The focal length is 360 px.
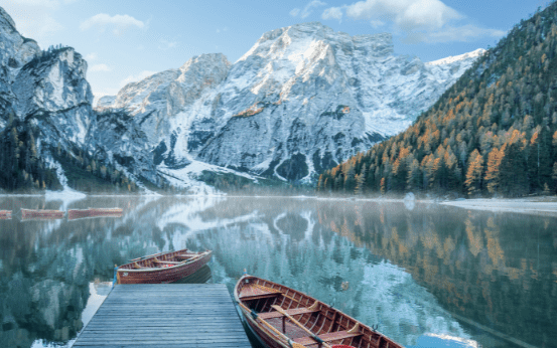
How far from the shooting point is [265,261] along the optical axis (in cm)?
3481

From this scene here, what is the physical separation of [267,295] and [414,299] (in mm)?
10522

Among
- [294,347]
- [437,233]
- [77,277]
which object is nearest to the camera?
[294,347]

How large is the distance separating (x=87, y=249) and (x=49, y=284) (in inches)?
553

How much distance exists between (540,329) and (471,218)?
61.7 m

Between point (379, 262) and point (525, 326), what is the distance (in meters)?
15.9

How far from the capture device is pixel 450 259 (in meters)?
35.1

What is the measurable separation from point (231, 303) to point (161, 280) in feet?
25.2

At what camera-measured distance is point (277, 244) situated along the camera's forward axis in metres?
44.2

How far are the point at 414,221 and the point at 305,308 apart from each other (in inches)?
2319

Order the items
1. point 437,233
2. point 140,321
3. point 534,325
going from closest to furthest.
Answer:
point 140,321 < point 534,325 < point 437,233

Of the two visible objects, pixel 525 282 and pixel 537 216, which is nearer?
pixel 525 282

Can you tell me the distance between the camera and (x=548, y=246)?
41.2 meters

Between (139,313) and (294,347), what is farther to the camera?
(139,313)

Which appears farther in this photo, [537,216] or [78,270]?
[537,216]

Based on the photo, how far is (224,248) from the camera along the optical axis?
1616 inches

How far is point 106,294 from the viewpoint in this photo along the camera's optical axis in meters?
22.8

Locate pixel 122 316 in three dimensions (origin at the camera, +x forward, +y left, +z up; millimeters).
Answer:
(15955, 7249, -6631)

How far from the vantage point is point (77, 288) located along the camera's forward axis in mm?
23853

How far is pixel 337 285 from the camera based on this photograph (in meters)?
26.8

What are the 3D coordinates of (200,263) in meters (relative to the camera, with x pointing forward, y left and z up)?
(29.24, 6.50, -7.45)

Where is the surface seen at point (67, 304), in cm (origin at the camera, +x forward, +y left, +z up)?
(2063, 1277, -795)

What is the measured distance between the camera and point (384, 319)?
66.0ft
